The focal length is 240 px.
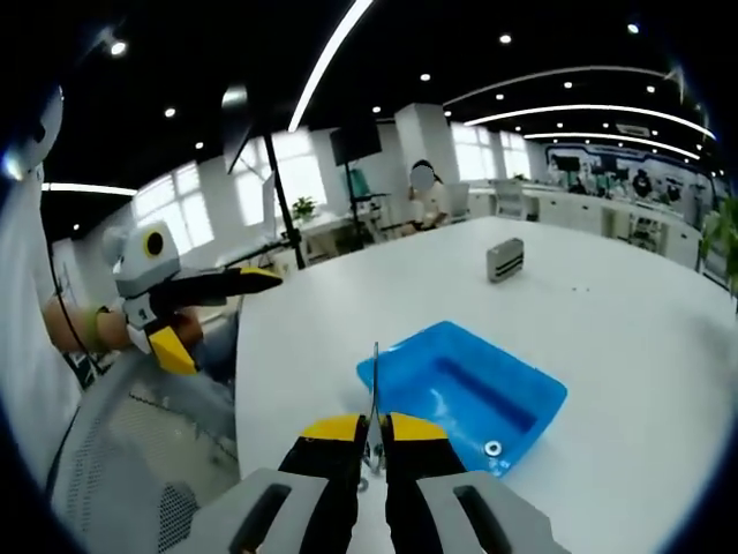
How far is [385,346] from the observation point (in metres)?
0.34

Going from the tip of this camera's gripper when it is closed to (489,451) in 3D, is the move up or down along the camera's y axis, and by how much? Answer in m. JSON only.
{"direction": "down", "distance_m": 0.073}

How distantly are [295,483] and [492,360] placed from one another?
0.711 feet

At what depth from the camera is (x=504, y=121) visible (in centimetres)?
397.7

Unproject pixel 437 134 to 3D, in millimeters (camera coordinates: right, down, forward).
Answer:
(1055, -2592, 3216)

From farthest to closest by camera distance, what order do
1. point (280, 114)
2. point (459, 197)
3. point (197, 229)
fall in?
point (197, 229) → point (280, 114) → point (459, 197)

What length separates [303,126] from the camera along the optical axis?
355.1cm

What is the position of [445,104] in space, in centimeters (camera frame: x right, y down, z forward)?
(129.4, -336.0, 318.2)

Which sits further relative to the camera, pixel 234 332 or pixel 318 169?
pixel 318 169

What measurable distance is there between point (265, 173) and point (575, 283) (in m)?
4.46

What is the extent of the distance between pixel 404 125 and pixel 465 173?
1.81m

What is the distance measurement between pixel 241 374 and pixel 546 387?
39.8cm

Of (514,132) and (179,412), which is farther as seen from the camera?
(514,132)

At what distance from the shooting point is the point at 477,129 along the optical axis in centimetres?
425.7

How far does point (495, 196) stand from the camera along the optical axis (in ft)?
8.32

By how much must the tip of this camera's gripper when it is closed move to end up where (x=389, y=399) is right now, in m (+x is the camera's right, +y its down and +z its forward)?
(0.014, 0.050, 0.118)

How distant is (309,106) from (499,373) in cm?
440.5

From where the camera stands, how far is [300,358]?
350 millimetres

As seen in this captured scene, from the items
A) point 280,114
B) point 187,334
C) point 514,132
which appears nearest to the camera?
point 187,334

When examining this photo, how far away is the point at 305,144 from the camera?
3677 millimetres

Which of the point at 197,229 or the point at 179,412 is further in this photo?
the point at 197,229

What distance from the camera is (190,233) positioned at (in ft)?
10.92

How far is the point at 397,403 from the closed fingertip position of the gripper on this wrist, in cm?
12.6

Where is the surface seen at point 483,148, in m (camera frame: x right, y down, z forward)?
(2.555, -3.364, 4.427)

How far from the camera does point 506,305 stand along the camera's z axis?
14.50 inches

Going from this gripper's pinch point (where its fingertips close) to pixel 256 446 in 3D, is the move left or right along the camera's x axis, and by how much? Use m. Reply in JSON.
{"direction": "left", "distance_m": 0.131}

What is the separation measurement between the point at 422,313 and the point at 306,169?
4305mm
